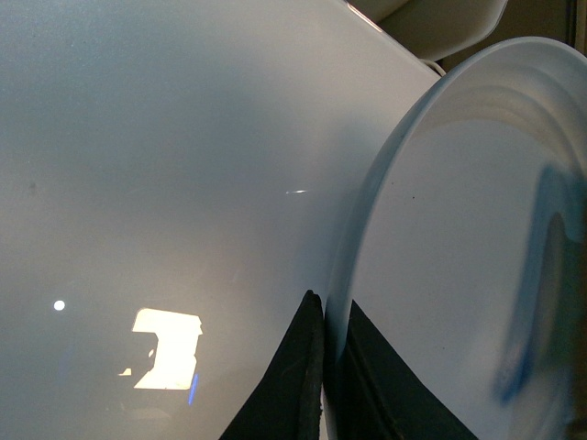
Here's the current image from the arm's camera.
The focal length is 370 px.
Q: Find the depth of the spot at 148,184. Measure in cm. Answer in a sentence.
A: The distance between the lens and the spot at 148,184 is 34.3 cm.
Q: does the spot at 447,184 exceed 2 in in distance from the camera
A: Yes.
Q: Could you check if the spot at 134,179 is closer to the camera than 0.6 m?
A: Yes.
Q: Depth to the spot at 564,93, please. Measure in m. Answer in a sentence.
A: From the lens, the spot at 564,93 is about 0.145 m away.
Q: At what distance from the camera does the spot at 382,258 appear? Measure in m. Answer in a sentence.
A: The estimated depth of the spot at 382,258 from the camera is 0.118 m.
